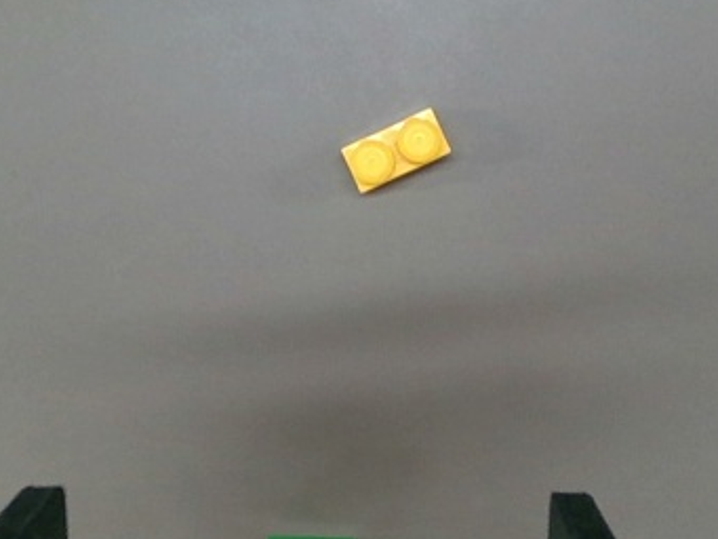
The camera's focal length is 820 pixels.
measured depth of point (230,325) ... 56.3cm
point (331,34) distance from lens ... 52.9cm
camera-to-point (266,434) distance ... 57.4cm
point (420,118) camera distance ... 50.4cm
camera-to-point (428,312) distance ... 55.6cm
